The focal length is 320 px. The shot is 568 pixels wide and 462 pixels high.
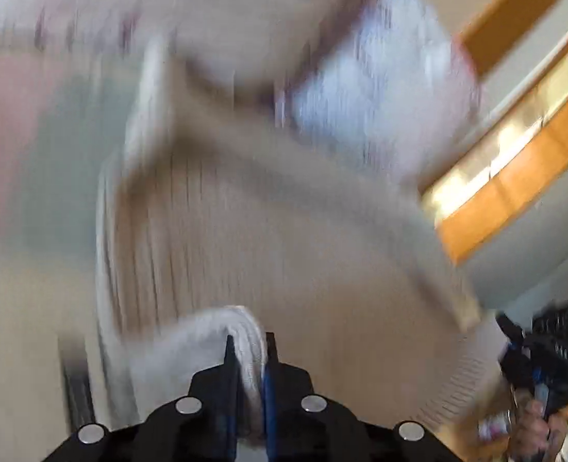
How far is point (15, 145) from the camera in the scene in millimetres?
184

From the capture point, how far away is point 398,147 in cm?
60.4

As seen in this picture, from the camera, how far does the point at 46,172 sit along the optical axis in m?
0.191

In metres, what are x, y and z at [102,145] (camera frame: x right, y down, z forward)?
(-0.163, -0.084, 0.251)

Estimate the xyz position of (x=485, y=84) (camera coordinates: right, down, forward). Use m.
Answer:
(0.585, -0.436, 0.709)

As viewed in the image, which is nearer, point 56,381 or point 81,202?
point 56,381

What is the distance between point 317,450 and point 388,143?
0.610 meters

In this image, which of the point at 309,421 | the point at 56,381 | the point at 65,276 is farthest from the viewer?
the point at 65,276

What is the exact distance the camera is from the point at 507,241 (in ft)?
5.268

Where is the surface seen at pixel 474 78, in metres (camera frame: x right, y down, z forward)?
(0.477, -0.389, 0.615)

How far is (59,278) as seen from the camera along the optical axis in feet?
0.498

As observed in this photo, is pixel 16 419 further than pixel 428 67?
No

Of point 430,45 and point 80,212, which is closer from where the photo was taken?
point 80,212

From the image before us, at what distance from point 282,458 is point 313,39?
50.8 centimetres

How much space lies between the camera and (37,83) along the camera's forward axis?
243 mm

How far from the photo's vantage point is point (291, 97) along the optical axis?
1.692ft

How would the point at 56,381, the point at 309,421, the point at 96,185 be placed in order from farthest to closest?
the point at 96,185, the point at 56,381, the point at 309,421

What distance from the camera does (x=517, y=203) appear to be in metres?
1.435

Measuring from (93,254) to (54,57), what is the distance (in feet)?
0.990

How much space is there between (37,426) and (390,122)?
0.641 meters

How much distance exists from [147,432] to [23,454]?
0.098 m

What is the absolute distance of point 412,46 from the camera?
0.486 m

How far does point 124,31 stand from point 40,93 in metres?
0.124
